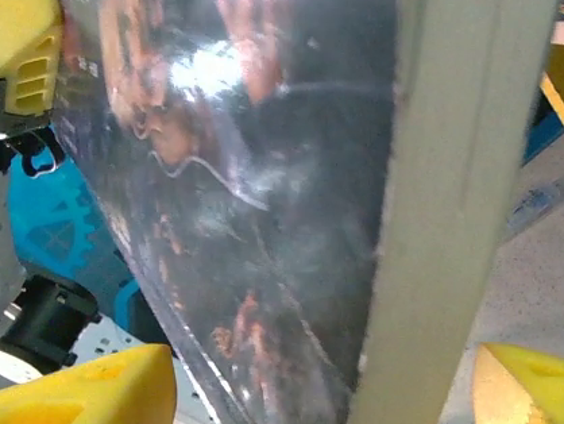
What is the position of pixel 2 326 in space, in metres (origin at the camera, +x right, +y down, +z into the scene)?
(-0.260, 0.105, 0.514)

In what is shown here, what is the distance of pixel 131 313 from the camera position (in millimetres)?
865

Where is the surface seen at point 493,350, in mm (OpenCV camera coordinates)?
(34, 22, 84)

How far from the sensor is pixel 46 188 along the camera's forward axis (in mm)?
764

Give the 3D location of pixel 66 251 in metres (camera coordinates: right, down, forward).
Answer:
(-0.318, 0.058, 0.808)

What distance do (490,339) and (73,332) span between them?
0.453 meters

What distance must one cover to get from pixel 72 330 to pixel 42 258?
0.310 m

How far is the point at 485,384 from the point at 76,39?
0.145 meters

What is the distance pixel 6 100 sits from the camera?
197 millimetres

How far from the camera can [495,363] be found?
0.081m

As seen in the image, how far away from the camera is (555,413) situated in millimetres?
65

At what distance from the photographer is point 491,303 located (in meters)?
0.645

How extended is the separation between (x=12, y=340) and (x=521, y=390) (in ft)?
1.734

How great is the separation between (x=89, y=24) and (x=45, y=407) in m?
0.104

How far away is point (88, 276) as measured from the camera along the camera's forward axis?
83.2 centimetres

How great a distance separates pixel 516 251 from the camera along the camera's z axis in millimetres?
672

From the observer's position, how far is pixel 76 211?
0.786 metres
